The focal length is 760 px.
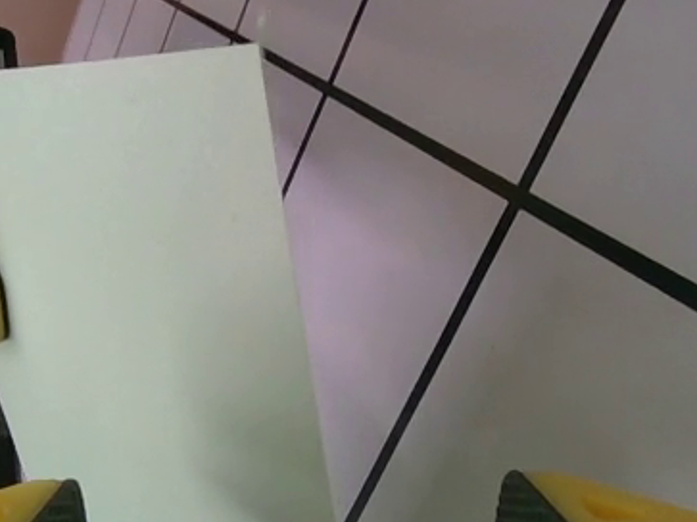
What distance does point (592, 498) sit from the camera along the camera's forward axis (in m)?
0.09

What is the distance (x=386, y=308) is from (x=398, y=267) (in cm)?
1.1

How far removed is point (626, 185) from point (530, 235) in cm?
2.3

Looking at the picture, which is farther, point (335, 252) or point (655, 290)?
point (335, 252)

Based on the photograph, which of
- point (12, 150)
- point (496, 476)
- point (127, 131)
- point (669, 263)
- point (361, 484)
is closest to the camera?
point (127, 131)

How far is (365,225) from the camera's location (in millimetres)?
211

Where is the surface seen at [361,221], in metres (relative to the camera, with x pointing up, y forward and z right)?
(0.011, 0.214, 0.003)

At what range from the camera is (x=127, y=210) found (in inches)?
3.77

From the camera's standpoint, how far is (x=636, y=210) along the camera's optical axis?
0.466 ft

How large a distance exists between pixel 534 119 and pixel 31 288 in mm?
109

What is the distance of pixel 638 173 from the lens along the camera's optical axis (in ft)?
0.47

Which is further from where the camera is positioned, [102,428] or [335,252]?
[335,252]

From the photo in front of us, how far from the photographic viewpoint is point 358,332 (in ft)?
0.67

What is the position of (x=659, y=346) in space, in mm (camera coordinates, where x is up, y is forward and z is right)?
(-14, 133, 52)

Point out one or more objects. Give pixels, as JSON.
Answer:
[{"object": "paper", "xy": [143, 346]}]

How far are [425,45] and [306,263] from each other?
0.240ft

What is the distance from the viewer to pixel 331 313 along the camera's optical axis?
0.22 metres

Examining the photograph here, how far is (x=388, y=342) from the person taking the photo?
7.57 inches
